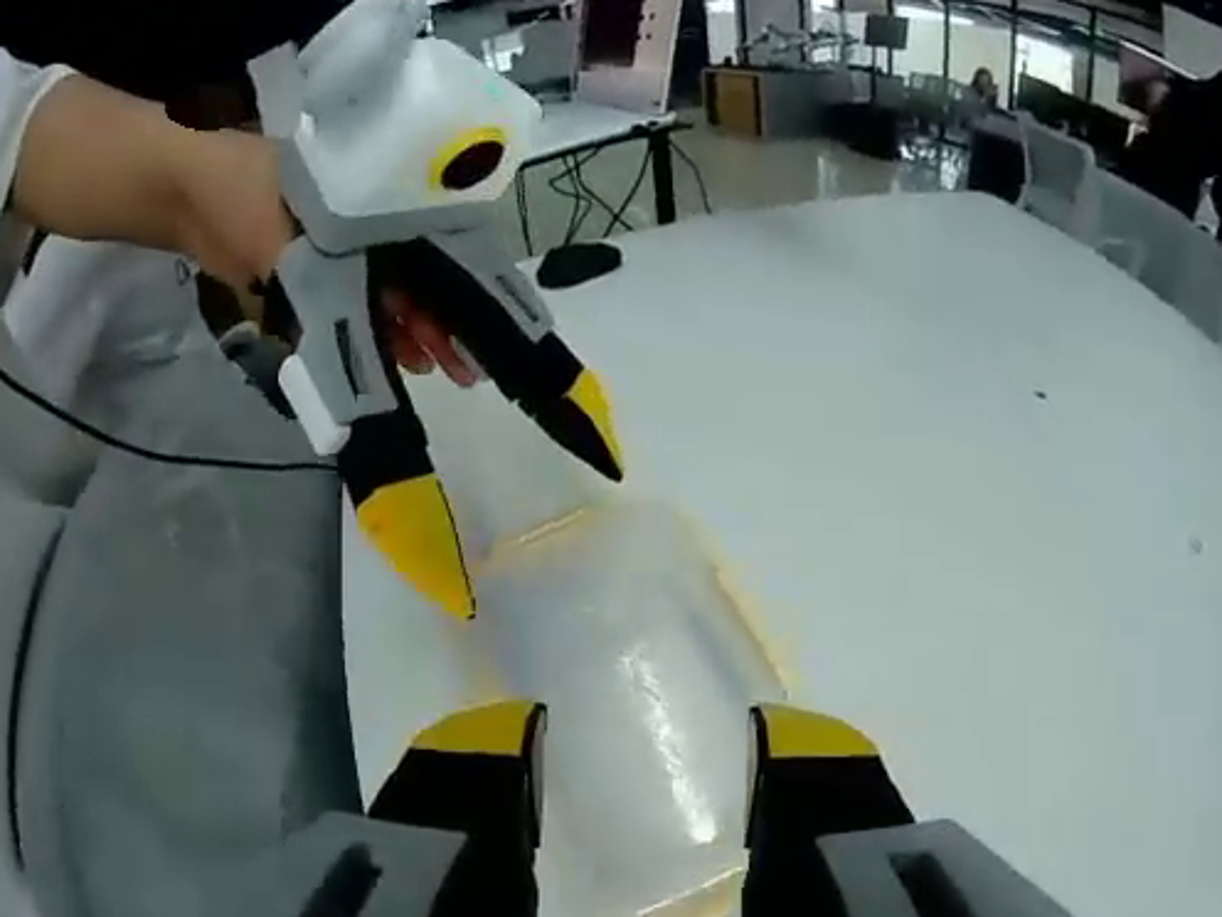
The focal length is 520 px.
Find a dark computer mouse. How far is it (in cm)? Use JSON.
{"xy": [570, 264], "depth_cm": 55.9}
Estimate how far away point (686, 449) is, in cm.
36.0
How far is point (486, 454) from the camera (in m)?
0.377
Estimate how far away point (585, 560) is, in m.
0.304
